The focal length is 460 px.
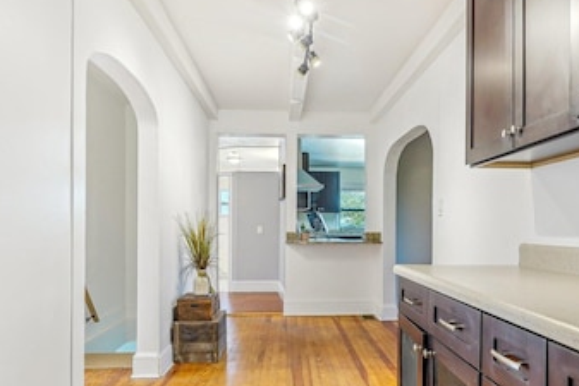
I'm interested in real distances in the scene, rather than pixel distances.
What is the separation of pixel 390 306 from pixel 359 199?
57.3 inches

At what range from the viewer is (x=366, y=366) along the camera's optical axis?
140 inches

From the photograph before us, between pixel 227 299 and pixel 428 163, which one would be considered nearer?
pixel 428 163

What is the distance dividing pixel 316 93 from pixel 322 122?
80cm

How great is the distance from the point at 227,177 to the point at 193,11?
5644 mm

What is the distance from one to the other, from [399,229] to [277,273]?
3035 mm

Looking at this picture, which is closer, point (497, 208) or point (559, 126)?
point (559, 126)

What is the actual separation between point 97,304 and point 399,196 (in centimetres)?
373

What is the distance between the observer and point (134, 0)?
2886 millimetres

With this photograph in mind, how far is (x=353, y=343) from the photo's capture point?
4.27 m

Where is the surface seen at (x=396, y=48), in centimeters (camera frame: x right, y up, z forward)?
(87, 114, 373)

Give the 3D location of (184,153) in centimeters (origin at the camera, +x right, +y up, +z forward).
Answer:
(-94, 34, 440)

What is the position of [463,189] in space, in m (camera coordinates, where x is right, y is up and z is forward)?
(1.17, 0.02, 3.00)

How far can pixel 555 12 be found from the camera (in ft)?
4.65

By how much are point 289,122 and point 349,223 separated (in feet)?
4.95

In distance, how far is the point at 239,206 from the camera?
27.4 ft

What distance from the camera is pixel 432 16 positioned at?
3.13 m

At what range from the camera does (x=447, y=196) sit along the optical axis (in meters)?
3.31

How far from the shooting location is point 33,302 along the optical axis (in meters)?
1.78

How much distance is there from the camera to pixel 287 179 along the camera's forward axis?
5.82 meters

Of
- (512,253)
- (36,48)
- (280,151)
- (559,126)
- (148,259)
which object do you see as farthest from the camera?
(280,151)

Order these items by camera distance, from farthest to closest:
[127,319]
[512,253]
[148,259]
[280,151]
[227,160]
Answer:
1. [227,160]
2. [280,151]
3. [127,319]
4. [148,259]
5. [512,253]

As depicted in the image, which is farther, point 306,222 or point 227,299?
point 227,299
